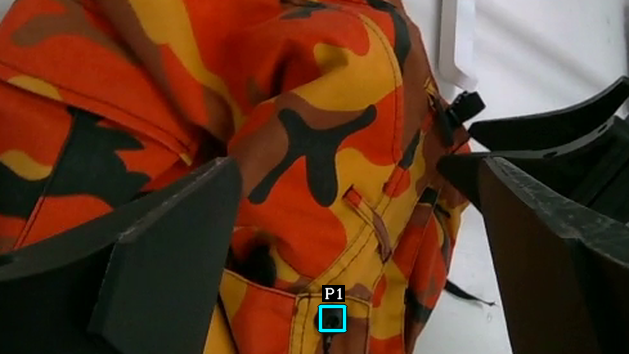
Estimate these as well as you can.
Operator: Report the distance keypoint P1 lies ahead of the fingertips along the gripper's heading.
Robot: 0.009 metres.
